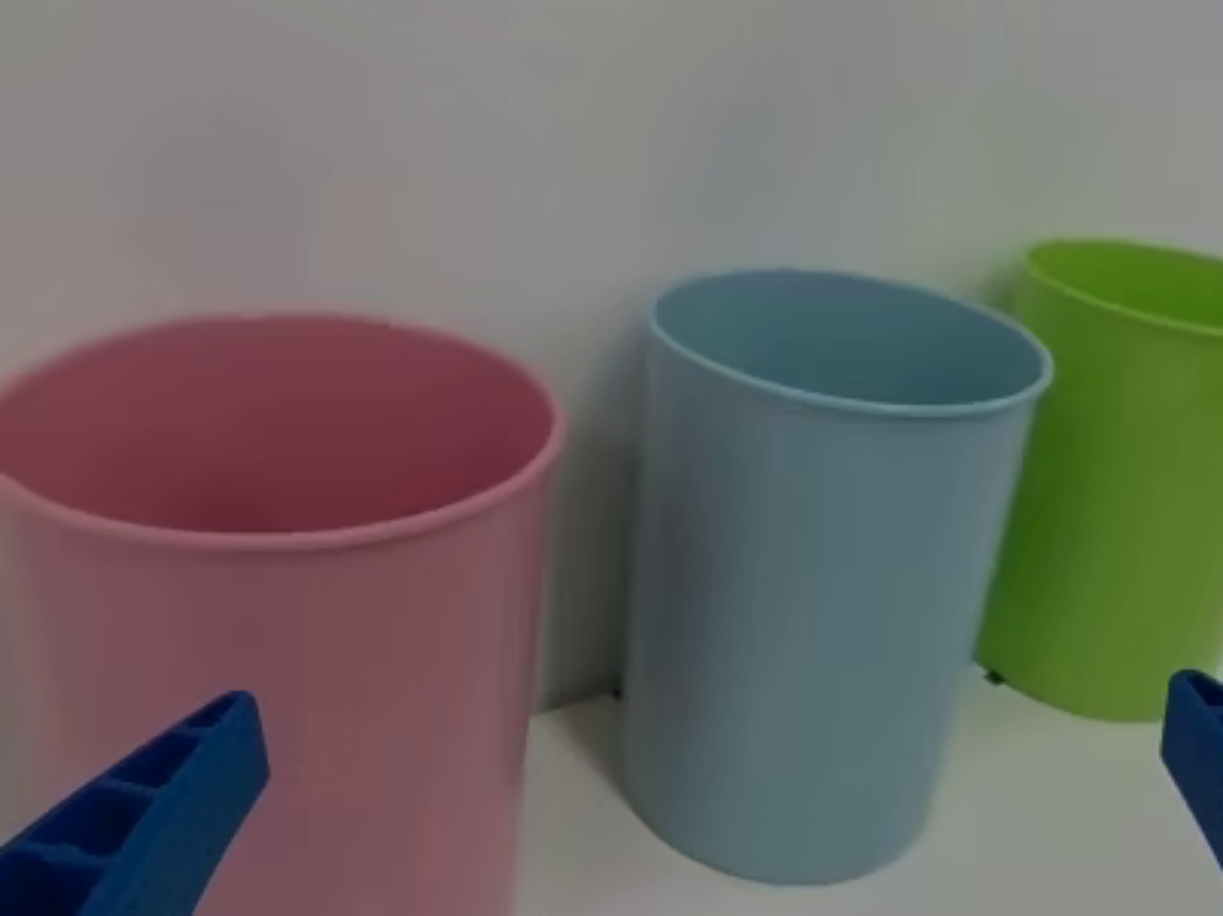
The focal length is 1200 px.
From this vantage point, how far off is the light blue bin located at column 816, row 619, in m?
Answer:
Maybe 0.453 m.
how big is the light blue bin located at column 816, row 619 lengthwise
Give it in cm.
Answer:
It's 27.0 cm long.
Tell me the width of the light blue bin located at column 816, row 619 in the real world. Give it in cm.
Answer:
Something like 14.8 cm.
